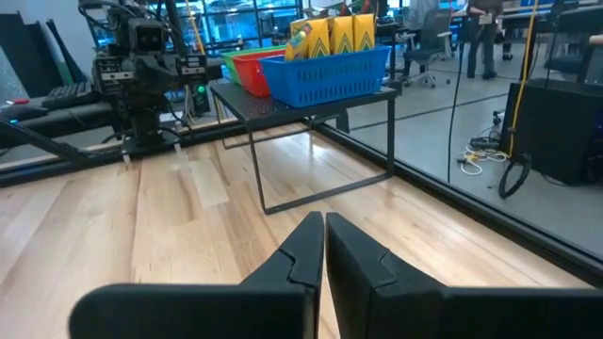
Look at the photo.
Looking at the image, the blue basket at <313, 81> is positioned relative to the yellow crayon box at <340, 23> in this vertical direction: down.
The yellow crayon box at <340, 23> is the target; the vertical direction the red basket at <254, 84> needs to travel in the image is up.
